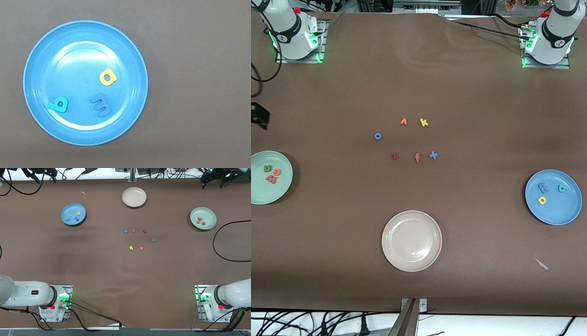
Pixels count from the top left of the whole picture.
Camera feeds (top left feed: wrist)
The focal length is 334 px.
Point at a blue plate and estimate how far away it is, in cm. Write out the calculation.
Pixel: (73, 49)
Opposite edges: (22, 82), (148, 82)
Apparent size = 148 - 22 = 126 px
Physical size ≈ 19.9 cm
Depth = focal length · physical size / apparent size = 334 · 19.9 / 126 = 52.8 cm
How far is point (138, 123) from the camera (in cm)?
56.4
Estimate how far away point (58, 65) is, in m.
0.541
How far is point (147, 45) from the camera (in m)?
0.548
